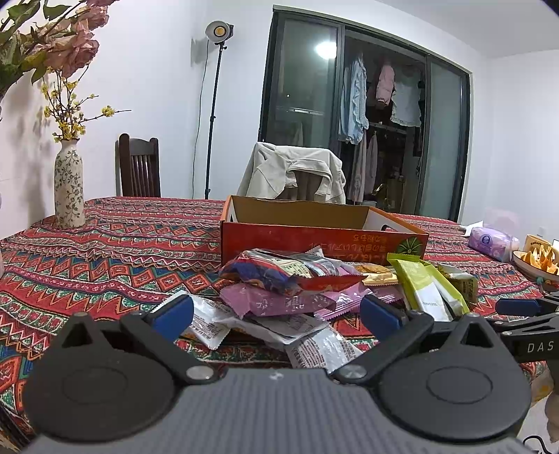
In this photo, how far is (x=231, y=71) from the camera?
69.19 inches

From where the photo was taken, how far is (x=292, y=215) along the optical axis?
56.7cm

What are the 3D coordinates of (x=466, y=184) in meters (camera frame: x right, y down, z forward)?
(2.132, -0.545, 2.352)

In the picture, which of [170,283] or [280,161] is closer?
[170,283]

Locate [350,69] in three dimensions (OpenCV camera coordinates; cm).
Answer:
(82.7, -184.2, 245.4)

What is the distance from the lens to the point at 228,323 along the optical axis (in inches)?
8.16

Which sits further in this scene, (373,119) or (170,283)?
(373,119)

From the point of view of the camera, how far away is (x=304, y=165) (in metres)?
1.361

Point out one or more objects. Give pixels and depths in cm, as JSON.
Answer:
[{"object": "patterned vase", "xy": [69, 188], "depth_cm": 41.1}, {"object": "open orange cardboard box", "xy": [314, 240], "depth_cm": 34.8}]

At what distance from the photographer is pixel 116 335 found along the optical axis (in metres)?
0.077

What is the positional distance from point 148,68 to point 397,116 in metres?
2.888

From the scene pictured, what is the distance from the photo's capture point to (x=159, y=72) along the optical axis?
1.070m

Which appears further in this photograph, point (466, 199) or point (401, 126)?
point (401, 126)

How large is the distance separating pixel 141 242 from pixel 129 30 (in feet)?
2.947

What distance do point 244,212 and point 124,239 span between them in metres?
0.254

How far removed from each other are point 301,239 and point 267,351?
0.174 m

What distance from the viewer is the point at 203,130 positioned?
1.799 metres

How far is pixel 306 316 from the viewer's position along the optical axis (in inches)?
8.73
